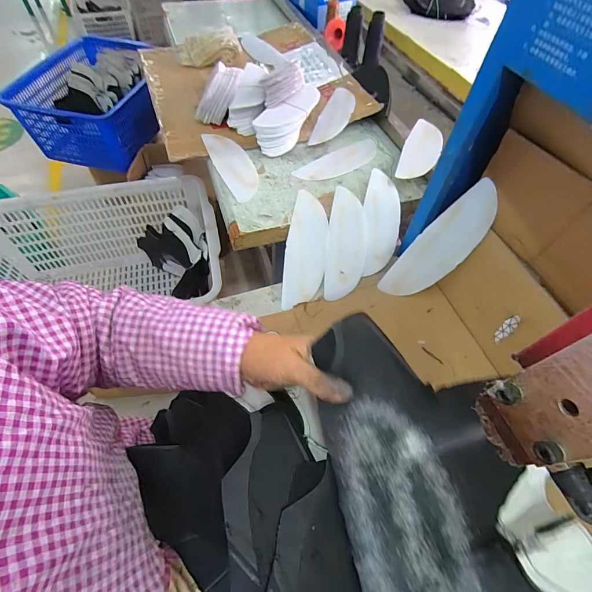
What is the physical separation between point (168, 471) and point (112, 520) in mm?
141

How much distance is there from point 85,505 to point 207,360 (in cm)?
13.6

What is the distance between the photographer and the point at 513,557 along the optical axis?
0.795ft

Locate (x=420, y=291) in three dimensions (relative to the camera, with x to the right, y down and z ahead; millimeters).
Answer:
(209, -8, 557)

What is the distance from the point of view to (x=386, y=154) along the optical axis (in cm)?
71.6

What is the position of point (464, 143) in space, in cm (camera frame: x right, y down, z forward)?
(21.5, -19.5, 42.3)

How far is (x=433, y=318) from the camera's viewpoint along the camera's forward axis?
0.548 metres

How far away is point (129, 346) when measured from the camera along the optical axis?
13.05 inches

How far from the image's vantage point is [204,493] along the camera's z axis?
1.210 ft

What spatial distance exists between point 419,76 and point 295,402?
0.947m

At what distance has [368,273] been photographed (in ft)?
1.922

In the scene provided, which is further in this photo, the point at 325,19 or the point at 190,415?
the point at 325,19

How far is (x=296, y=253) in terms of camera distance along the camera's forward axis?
57.8 centimetres

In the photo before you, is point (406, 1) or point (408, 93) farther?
point (406, 1)

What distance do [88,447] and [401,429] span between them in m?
0.253

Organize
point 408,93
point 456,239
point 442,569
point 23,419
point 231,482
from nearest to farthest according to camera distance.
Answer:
point 23,419, point 442,569, point 231,482, point 456,239, point 408,93

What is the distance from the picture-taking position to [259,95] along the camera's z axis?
0.707 m

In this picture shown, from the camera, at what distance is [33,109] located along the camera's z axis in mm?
1112

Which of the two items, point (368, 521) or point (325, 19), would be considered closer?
point (368, 521)

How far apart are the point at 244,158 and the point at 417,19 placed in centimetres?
74.2

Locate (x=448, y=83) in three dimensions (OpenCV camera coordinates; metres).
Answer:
(0.393, -0.548, 0.854)

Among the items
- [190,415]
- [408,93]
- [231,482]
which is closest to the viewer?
[231,482]

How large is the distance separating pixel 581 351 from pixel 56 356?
337 mm
